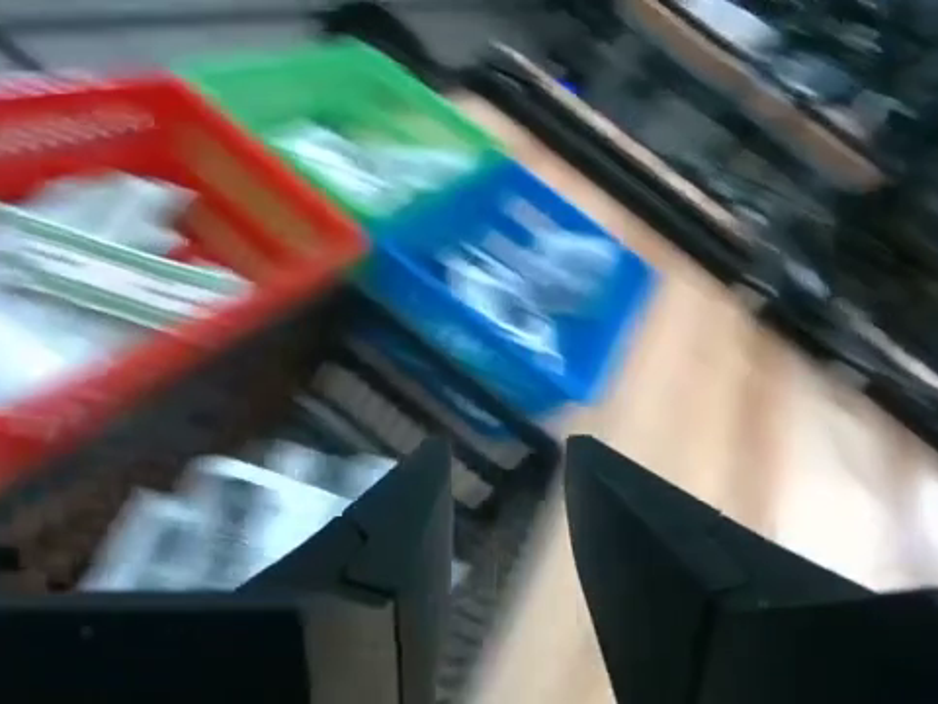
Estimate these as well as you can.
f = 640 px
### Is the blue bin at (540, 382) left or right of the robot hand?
right

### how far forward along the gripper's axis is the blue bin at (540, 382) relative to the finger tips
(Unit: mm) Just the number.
137

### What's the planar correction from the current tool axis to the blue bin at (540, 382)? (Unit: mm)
right 23, down 39

